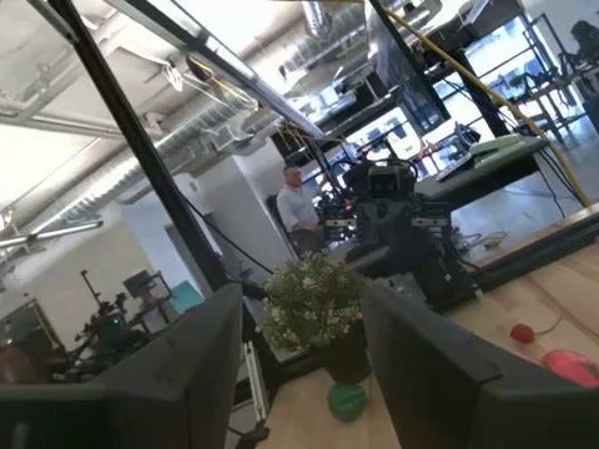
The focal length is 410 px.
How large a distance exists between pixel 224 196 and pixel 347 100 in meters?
2.001

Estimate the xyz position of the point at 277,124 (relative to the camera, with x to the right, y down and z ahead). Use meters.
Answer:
(-0.290, -1.294, 5.206)

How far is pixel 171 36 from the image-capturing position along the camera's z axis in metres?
2.531

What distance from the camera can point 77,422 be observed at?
1.32 inches

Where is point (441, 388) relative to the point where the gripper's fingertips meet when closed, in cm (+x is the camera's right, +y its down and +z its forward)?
(2.2, 1.0, -3.8)

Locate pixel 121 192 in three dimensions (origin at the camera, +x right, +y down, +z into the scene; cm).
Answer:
(-215.6, -38.7, 475.0)

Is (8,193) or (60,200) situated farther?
(60,200)

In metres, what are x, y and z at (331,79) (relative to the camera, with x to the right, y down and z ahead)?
(0.373, -1.746, 4.892)

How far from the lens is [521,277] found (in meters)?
0.707

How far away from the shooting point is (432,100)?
1055mm

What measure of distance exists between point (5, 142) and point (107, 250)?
1.753 meters

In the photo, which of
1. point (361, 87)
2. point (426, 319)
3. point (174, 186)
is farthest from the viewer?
point (361, 87)

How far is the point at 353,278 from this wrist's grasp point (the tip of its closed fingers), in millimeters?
556

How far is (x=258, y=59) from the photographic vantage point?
4.236 metres

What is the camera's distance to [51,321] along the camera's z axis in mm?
4622

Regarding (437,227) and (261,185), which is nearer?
(437,227)

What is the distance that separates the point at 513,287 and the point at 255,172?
15.543 feet

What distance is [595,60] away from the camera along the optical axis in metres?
4.362

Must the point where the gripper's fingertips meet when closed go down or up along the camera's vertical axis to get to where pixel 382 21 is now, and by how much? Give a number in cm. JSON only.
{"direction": "up", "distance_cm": 54.5}

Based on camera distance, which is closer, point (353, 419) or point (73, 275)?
point (353, 419)

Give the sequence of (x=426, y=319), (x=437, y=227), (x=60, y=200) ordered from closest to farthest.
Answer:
(x=426, y=319)
(x=437, y=227)
(x=60, y=200)

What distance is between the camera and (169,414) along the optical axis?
0.051 meters

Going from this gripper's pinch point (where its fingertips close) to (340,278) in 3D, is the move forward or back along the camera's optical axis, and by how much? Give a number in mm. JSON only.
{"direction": "forward", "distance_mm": 531}

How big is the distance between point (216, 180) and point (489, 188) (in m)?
4.527

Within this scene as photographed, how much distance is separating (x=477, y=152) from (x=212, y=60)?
8.322 ft

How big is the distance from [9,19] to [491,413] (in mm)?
3300

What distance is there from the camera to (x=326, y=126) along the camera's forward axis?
518.4 cm
